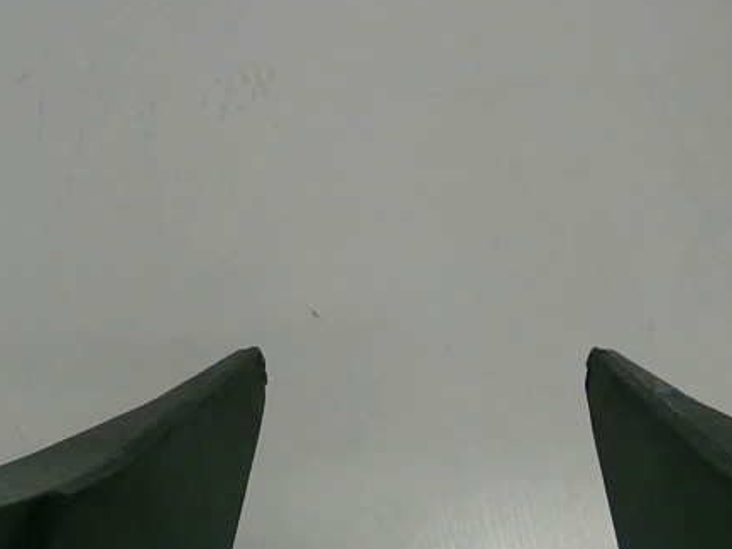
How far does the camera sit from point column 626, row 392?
11.6 centimetres.
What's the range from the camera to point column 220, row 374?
12.8 centimetres.
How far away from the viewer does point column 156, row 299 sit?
43.7 centimetres.
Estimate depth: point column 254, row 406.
14.2 centimetres.
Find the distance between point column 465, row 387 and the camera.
41.5 centimetres.
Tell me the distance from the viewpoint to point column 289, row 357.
42.2 centimetres.
